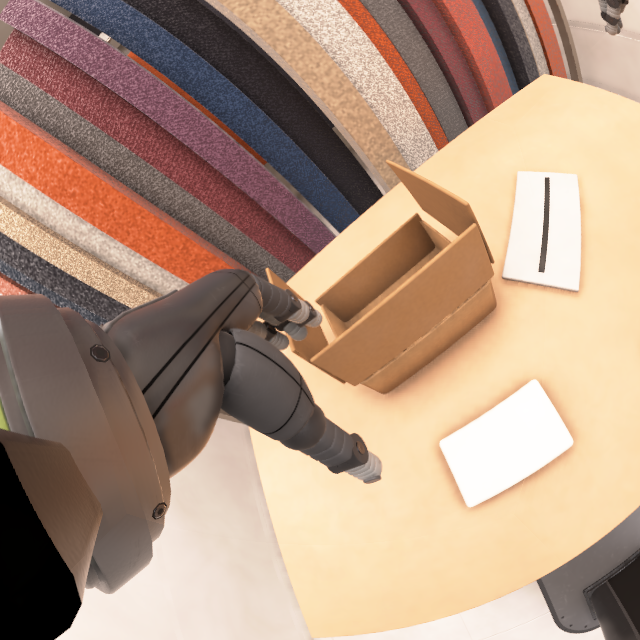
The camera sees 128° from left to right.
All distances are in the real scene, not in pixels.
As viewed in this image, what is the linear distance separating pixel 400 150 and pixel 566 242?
0.41 m

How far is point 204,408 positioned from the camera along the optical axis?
6.1 centimetres

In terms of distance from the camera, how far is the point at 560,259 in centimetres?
24.7

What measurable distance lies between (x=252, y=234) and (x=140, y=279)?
0.957 feet

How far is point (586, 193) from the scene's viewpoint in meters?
0.24

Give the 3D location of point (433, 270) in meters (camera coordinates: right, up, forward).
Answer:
(0.090, 0.039, 0.212)

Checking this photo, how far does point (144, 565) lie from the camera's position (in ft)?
0.10

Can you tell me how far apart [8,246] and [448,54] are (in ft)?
3.59

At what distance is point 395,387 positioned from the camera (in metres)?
0.33

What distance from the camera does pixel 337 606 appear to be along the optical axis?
0.23 m

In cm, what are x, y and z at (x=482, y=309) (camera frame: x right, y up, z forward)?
(17.6, 1.1, 27.6)

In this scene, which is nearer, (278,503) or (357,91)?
(278,503)

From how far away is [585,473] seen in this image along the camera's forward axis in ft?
0.51

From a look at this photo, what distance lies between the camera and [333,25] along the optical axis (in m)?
0.31

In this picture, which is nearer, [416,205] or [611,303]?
[611,303]

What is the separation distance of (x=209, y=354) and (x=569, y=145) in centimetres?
56.2

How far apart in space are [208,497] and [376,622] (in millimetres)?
1121

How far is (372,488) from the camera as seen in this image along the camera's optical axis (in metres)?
0.29

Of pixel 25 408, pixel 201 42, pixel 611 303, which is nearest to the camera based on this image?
pixel 25 408

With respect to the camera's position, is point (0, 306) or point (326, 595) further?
point (326, 595)

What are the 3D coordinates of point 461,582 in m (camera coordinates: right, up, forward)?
(0.143, -0.265, 0.176)

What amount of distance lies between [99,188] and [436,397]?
0.67 m

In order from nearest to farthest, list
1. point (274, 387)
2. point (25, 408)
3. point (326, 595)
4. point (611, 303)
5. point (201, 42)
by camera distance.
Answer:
point (25, 408) → point (274, 387) → point (611, 303) → point (326, 595) → point (201, 42)
